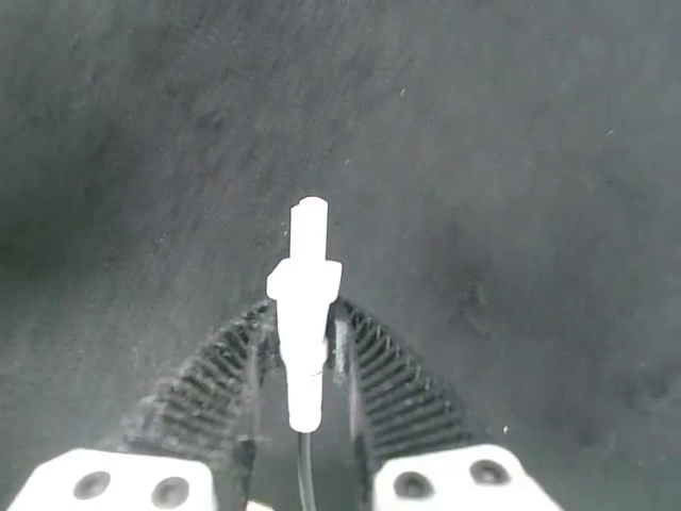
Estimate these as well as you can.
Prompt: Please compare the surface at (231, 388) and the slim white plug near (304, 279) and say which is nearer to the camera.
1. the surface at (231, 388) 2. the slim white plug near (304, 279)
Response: 1.

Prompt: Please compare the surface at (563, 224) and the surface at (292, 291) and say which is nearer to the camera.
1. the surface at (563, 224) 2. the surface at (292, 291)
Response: 2.

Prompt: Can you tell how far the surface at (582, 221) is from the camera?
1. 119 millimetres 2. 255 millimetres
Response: 2.

